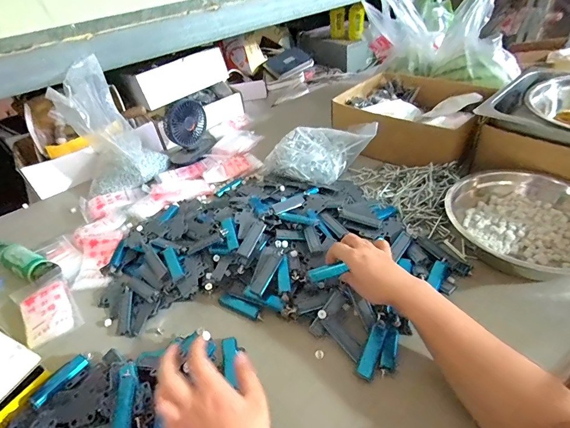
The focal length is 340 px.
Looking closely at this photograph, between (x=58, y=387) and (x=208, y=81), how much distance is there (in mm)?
933

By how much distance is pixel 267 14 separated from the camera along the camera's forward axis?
103.4cm

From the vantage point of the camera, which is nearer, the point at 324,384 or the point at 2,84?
the point at 324,384

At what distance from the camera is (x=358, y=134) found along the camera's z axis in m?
0.773

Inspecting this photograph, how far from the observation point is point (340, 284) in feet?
1.748

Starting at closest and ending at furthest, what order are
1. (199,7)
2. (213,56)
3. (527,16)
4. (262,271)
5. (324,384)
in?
(324,384), (262,271), (199,7), (213,56), (527,16)

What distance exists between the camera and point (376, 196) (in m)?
0.707

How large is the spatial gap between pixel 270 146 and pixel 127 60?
0.591m

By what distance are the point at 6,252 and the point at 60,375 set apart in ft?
1.088

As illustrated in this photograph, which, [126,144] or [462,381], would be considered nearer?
[462,381]

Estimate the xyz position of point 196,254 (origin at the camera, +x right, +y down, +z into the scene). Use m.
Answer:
(-0.160, 0.073, 0.605)

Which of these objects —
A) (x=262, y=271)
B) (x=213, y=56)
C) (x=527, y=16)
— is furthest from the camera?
(x=527, y=16)

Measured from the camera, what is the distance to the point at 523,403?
1.167 ft

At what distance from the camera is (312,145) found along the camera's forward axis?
29.80 inches

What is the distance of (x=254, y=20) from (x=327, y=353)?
3.164 ft

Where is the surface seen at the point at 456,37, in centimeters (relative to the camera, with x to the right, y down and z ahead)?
(43.5, -44.9, 85.7)

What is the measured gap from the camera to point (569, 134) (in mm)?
564

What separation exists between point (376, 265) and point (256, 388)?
216 millimetres

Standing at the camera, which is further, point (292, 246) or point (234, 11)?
point (234, 11)

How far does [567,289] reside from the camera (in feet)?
1.693

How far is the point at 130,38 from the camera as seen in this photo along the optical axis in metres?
0.833

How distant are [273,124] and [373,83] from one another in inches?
17.65

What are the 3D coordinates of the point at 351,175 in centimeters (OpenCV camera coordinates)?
(15.9, -9.1, 80.1)
